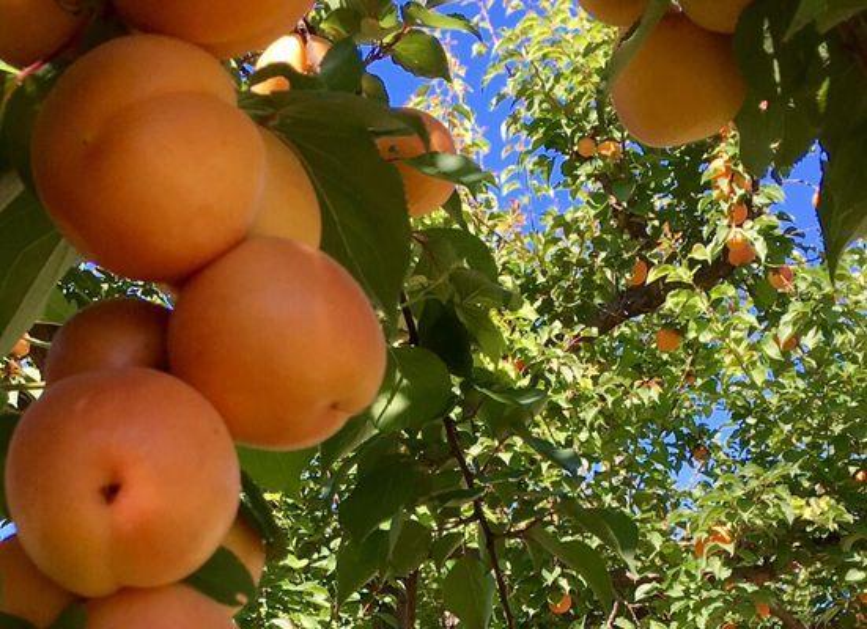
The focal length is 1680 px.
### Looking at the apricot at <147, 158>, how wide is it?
around 47 millimeters

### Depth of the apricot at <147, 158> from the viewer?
around 322 millimeters

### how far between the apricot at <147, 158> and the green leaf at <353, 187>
around 92 millimeters

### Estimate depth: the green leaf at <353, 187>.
around 407 millimeters

